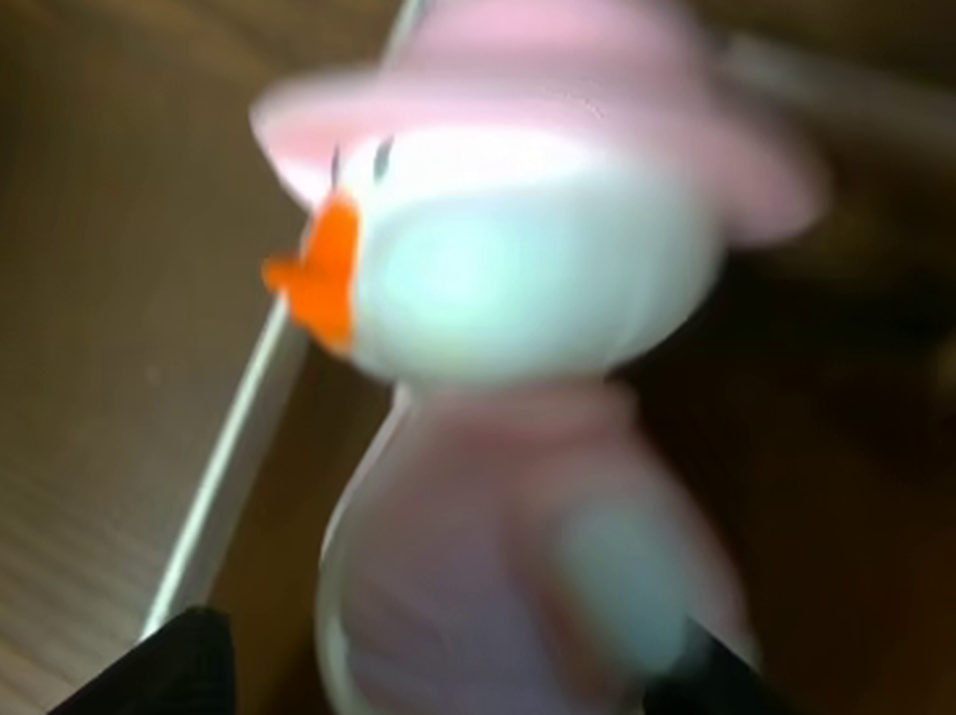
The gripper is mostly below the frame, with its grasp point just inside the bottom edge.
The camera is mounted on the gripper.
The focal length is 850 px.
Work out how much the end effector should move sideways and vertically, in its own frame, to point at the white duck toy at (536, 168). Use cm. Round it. 1 centimetre to the right; 5 centimetres up
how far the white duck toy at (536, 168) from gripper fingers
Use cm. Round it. 6 centimetres
